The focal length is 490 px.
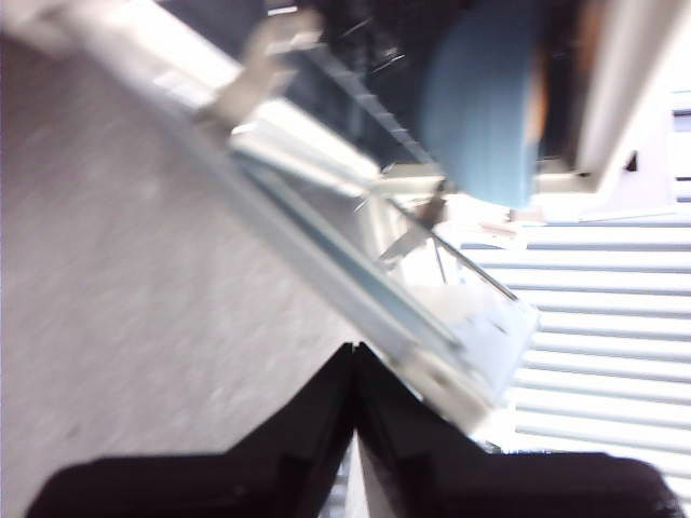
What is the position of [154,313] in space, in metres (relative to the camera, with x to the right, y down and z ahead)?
(-0.095, 0.026, 0.234)

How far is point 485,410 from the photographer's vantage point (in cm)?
10.3

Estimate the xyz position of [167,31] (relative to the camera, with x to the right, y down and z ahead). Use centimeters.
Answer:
(-6.8, -8.4, 18.0)

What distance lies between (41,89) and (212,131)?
0.073 meters

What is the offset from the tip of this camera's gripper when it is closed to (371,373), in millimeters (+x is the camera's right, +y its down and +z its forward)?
(3, -4, -15)

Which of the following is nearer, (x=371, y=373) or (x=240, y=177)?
(x=371, y=373)

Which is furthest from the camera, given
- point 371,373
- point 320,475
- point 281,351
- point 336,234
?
point 281,351

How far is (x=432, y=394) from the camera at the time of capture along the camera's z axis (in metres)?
0.107

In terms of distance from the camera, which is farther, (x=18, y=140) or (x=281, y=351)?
(x=281, y=351)

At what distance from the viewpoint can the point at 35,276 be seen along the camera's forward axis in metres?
0.180

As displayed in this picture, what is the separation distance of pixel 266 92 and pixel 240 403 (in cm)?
20.6

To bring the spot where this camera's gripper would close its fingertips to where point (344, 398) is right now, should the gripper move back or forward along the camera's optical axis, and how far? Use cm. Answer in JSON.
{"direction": "back", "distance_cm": 1.9}

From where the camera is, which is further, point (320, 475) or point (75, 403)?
point (75, 403)

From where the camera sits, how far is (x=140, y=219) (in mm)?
224

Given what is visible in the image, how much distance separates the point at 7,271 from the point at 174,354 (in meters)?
0.093

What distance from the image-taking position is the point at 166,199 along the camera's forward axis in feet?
0.782

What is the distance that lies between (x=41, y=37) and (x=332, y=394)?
16.9cm

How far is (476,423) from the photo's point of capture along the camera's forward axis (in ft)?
0.337

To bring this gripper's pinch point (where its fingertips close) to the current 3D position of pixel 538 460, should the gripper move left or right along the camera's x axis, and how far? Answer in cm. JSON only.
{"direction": "right", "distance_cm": 2.0}

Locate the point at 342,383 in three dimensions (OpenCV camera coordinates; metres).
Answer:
(-0.002, 0.027, 0.105)

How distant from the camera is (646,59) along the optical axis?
15.8cm

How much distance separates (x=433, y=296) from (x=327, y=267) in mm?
79

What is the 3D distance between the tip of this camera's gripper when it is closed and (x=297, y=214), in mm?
45

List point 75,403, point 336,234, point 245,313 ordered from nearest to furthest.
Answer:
point 336,234
point 75,403
point 245,313

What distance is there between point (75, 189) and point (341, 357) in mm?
140

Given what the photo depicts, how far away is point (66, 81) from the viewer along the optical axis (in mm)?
188

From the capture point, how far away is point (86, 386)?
0.663ft
